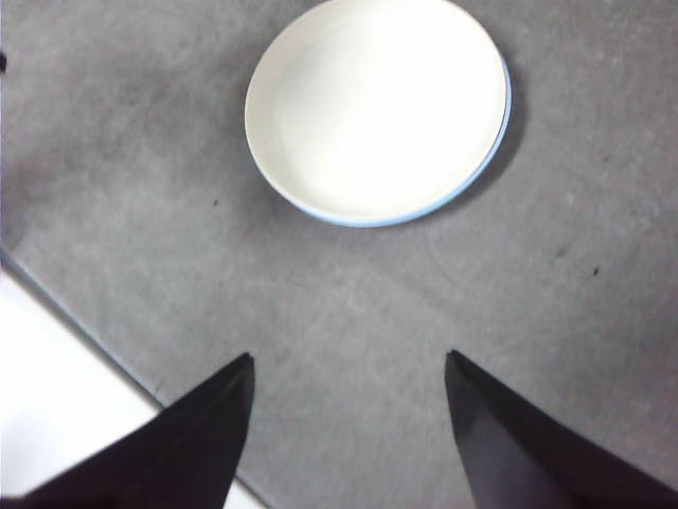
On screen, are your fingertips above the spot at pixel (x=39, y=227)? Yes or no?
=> No
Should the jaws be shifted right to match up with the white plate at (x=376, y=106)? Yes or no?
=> Yes
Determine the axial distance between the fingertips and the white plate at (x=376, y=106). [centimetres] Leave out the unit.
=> 31.3
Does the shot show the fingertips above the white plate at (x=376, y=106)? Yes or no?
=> No
